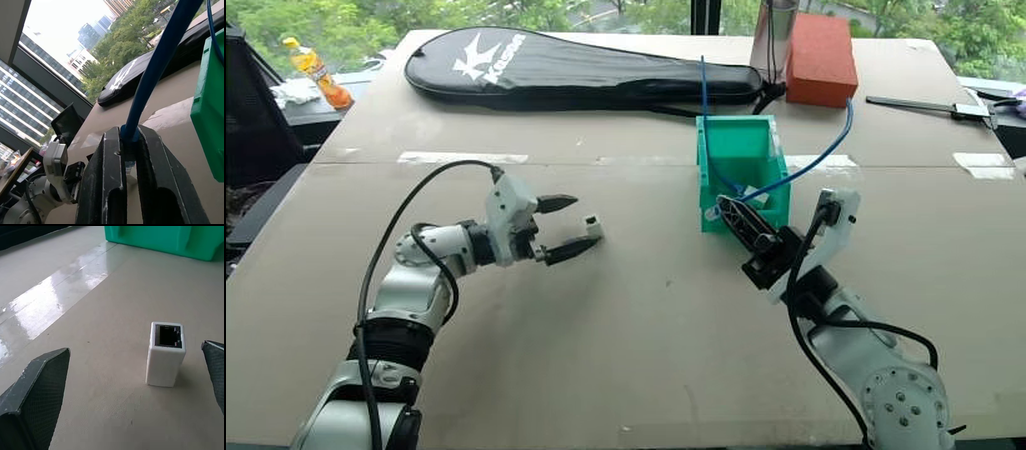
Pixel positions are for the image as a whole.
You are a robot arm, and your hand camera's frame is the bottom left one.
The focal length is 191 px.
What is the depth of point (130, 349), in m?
0.14
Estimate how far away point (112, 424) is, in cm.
10.4
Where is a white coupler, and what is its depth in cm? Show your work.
Pixel: (166, 352)
Edge pixels: (148, 352), (184, 356)
Apparent size = √((184 - 148)² + (356 - 352)²) = 36 px
True size ≈ 1.7 cm
Depth = focal length × true size / apparent size = 191 × 1.7 / 36 = 9.0 cm
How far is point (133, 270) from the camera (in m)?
0.22
